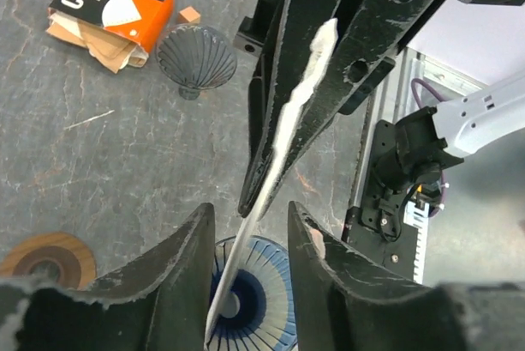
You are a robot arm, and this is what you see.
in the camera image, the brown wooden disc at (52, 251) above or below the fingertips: Below.
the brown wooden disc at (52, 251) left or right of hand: Left.
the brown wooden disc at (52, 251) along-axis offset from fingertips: 0.107 m.
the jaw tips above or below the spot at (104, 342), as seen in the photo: Above.
